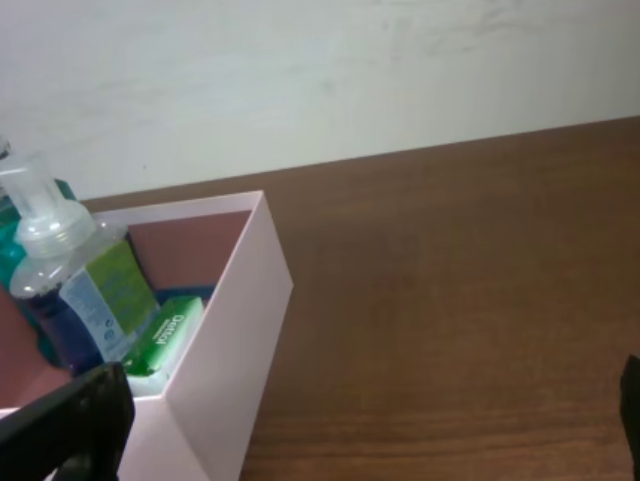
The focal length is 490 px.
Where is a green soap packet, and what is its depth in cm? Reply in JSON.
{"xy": [152, 356], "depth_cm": 23.3}
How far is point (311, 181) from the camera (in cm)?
59.0
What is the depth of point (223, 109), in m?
0.607
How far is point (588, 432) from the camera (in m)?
0.255
